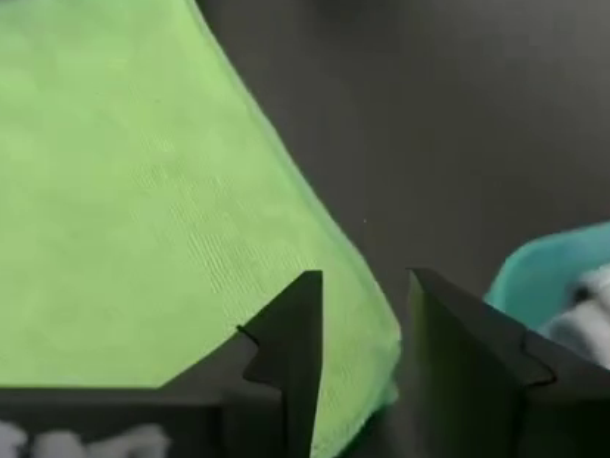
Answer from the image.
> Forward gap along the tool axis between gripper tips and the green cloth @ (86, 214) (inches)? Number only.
3.6
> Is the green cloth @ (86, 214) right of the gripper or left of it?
left
